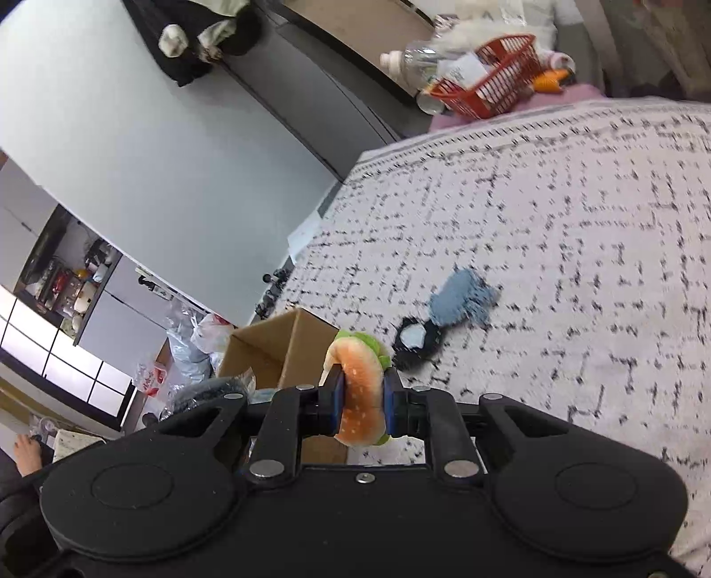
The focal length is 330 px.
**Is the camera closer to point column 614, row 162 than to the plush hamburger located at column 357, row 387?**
Nope

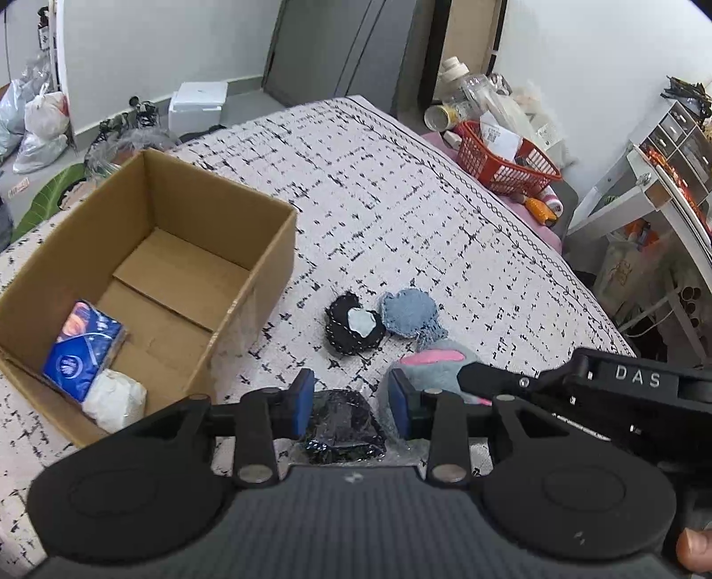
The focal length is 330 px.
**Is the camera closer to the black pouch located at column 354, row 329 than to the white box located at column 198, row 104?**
Yep

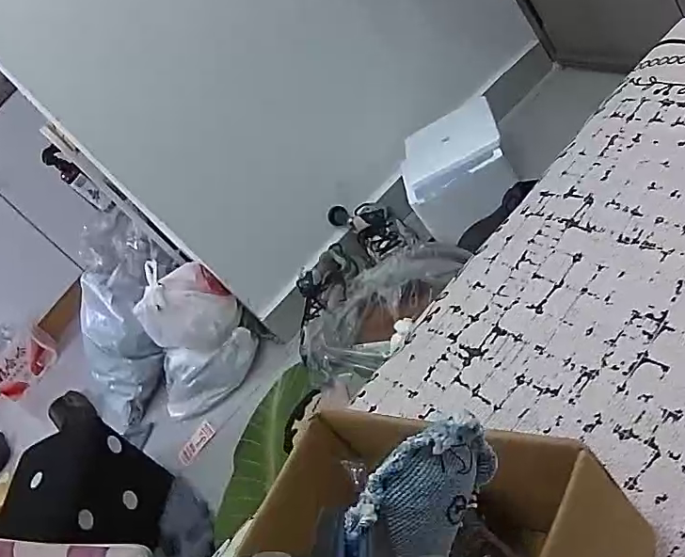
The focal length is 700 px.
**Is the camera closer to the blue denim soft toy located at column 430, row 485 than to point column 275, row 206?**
Yep

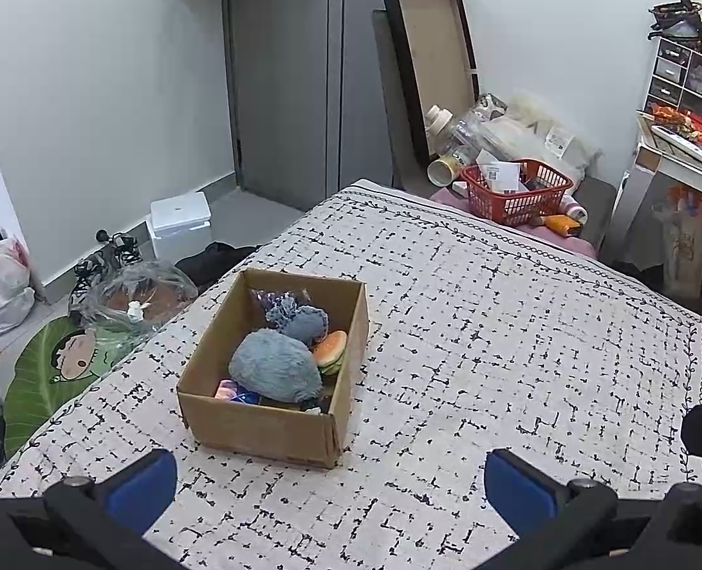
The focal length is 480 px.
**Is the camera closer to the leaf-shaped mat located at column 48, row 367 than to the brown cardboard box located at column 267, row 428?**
Nope

